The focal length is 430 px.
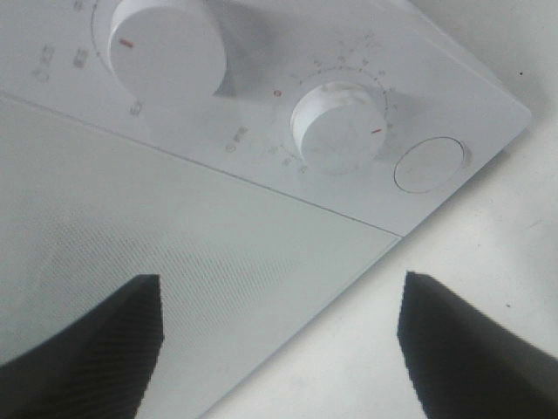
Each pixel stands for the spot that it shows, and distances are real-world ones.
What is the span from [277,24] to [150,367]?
11.7 cm

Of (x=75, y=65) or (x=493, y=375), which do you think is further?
(x=75, y=65)

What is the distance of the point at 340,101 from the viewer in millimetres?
165

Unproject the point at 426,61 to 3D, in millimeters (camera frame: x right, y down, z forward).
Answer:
(59, -53, 176)

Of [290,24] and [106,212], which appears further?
[106,212]

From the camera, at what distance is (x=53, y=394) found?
6.6 centimetres

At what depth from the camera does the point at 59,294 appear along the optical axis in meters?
0.234

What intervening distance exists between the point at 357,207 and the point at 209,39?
0.123 m

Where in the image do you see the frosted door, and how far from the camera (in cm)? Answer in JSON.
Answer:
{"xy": [132, 236], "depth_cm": 21.6}

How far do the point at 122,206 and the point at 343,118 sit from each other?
4.25 inches

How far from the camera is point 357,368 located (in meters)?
0.274

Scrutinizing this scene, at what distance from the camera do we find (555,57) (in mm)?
231

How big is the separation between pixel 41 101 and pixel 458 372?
158 mm

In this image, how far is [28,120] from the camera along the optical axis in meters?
0.164

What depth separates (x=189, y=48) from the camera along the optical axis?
138mm

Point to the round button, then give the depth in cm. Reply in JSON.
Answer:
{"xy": [429, 165], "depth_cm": 21.5}

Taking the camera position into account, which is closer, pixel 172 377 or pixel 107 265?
pixel 107 265

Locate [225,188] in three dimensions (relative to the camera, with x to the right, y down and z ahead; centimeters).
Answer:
(-2.5, -0.2, 20.3)

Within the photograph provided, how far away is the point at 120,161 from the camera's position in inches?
7.22
